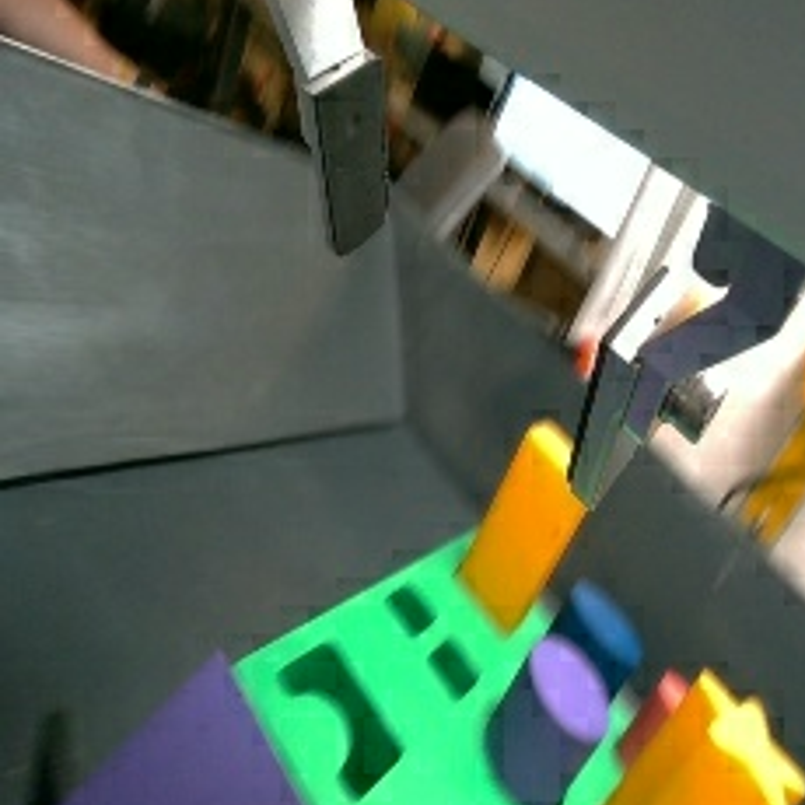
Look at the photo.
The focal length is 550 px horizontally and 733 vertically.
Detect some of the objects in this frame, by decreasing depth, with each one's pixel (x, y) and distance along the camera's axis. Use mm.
yellow rectangular block: [533, 516], 355 mm
red block: [673, 687], 336 mm

